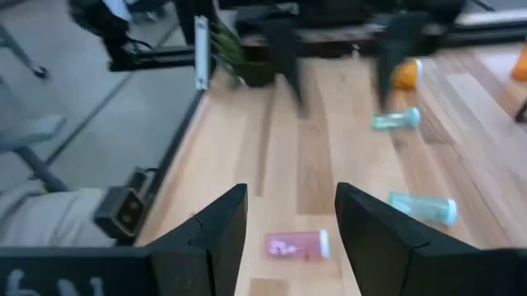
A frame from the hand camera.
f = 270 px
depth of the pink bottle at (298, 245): 28.0 centimetres
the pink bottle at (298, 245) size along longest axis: 6.5 centimetres
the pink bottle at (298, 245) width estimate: 2.7 centimetres
